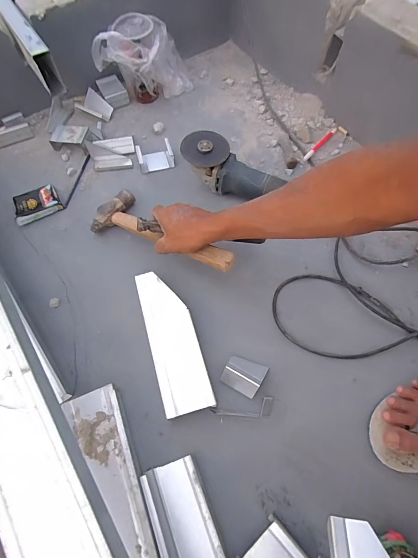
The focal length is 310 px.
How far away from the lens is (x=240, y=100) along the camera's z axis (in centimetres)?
82.9

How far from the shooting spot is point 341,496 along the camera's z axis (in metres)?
0.43

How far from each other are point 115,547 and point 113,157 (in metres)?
0.69

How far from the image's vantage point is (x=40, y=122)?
2.590ft

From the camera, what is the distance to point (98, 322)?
22.18 inches

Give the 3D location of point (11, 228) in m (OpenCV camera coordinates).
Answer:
(-0.388, -0.099, 0.634)

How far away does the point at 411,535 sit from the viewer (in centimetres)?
40.9

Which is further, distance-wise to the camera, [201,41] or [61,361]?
[201,41]

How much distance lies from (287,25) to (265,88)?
195 millimetres

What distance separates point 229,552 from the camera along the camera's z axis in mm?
379

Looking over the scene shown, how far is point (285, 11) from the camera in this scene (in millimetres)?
843

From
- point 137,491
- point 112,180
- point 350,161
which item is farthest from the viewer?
point 112,180

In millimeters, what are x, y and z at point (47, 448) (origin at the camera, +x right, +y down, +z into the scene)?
(-160, 168, 310)

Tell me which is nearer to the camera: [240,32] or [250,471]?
[250,471]

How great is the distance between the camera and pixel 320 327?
21.22 inches

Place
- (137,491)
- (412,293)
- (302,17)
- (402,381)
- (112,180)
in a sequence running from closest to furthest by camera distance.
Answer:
(137,491) < (402,381) < (412,293) < (112,180) < (302,17)

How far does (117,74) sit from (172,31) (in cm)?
20.5

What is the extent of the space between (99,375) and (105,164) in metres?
0.47

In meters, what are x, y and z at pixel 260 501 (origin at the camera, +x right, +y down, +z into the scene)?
(0.071, 0.308, 0.423)

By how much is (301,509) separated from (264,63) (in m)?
1.09

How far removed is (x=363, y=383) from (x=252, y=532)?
0.27 metres

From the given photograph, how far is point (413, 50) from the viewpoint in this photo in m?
0.56
